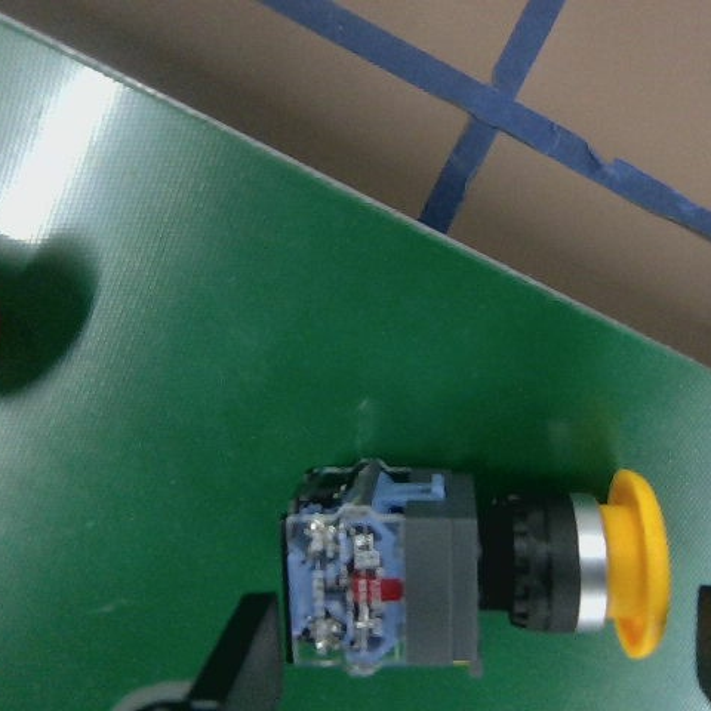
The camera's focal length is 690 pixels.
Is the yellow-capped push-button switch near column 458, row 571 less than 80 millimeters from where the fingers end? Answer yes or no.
Yes.
